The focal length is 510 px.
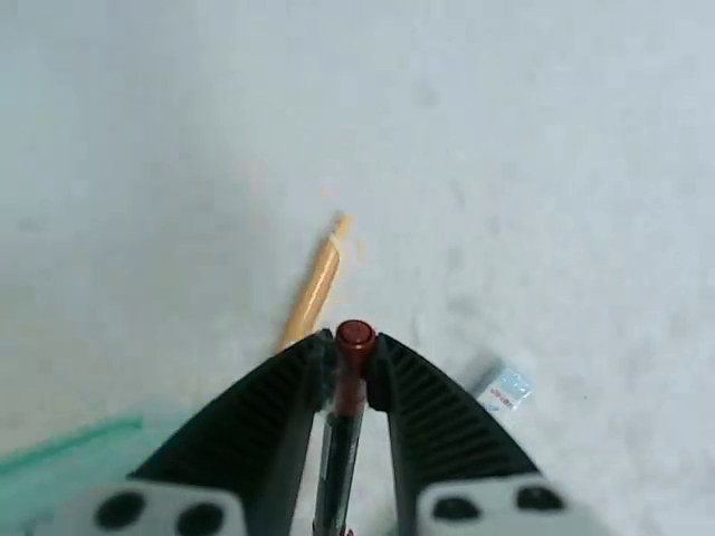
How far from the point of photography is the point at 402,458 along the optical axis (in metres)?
0.091

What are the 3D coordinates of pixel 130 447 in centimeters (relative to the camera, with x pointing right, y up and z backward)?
(-12.1, -10.3, -28.0)

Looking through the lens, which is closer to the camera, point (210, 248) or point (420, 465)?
point (420, 465)

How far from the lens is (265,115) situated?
272mm

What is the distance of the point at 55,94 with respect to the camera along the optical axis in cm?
29.8

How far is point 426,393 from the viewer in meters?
0.107

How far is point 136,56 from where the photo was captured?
287 mm

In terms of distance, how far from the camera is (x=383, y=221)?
259 mm

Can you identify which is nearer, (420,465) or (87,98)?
(420,465)

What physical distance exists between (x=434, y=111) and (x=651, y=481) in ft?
0.673

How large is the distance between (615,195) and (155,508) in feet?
0.774

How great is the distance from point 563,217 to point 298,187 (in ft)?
0.436

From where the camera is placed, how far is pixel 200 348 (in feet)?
0.905

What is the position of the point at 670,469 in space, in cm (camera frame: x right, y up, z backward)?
(14.9, -9.8, -23.6)

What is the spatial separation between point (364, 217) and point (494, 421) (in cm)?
17.3

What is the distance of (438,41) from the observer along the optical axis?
0.838 feet

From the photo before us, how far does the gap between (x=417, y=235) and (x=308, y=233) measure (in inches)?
2.23

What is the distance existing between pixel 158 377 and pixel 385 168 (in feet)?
0.552

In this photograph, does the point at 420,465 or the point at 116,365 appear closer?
the point at 420,465

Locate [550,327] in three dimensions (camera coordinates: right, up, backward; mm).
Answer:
(96, -33, -245)

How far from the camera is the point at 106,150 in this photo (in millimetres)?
290
